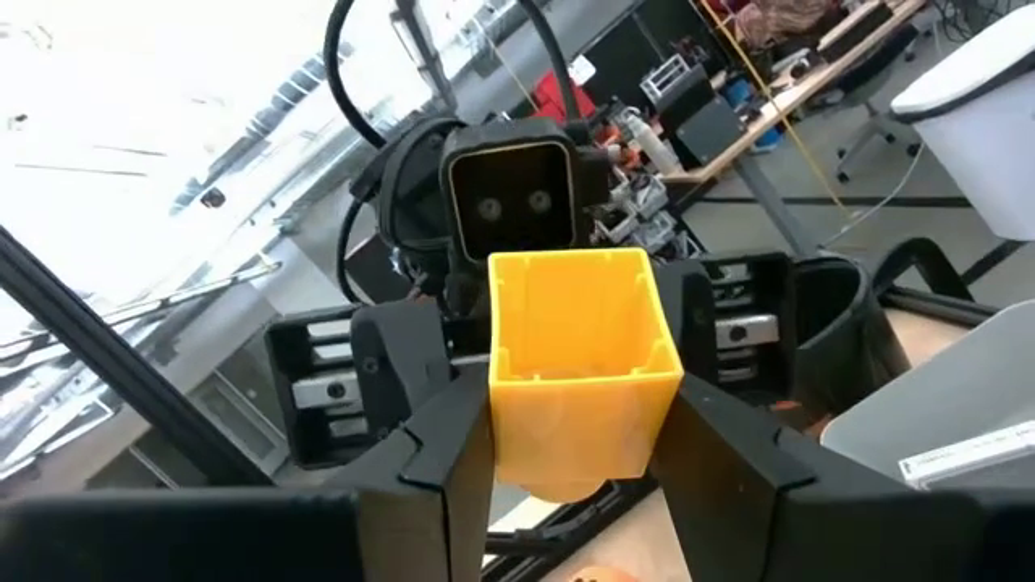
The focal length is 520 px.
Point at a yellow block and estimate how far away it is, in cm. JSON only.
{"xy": [584, 362], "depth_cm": 11.2}
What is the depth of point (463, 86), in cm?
466.5
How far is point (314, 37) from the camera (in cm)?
367.3
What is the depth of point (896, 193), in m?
2.476
